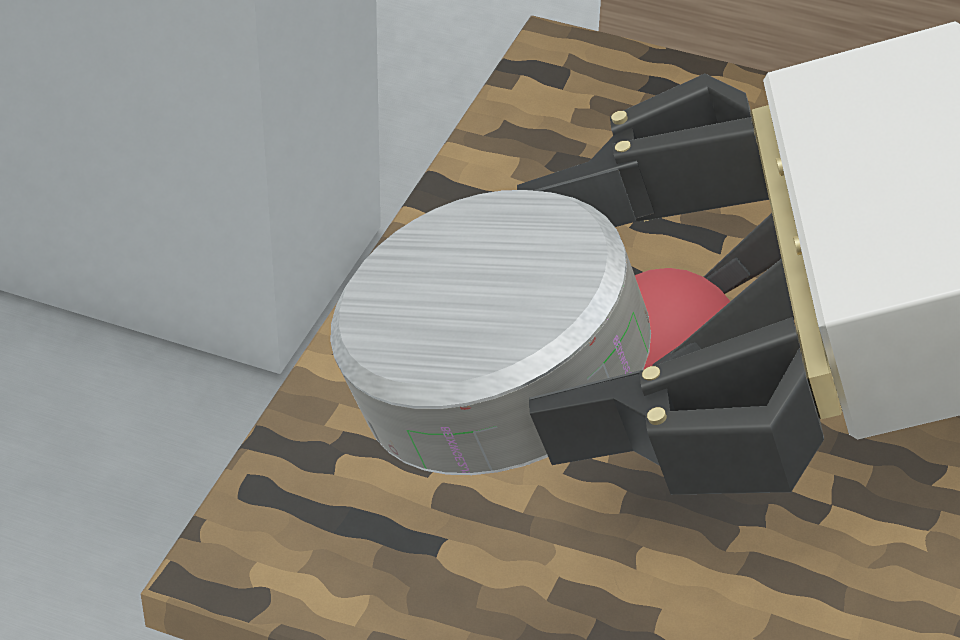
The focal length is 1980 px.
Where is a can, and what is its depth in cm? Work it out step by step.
Position in the image: (486, 326)
Opposite edges: (356, 400), (629, 264)
Span in the image = √((629 - 356)² + (400 - 264)²) = 305 px
True span ≈ 8.2 cm
Depth = focal length · true span / span in the image = 1980 · 8.2 / 305 = 53.2 cm
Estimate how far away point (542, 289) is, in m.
0.528
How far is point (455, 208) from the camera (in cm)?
56.7
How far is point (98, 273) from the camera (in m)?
2.022
